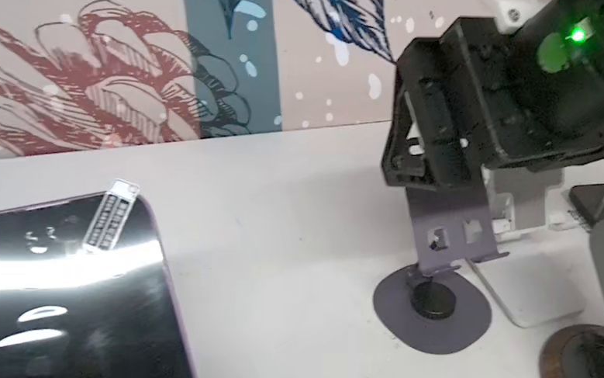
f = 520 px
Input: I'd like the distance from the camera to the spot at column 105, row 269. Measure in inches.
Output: Around 8.8 in.
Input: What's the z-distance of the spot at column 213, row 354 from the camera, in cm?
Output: Around 33.5 cm.
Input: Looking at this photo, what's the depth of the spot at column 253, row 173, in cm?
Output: Around 50.6 cm.
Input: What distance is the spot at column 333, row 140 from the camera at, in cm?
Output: Around 56.3 cm.
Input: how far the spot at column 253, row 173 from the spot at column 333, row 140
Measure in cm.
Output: Around 10.3 cm.
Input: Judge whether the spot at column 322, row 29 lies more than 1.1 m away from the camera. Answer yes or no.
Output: No.
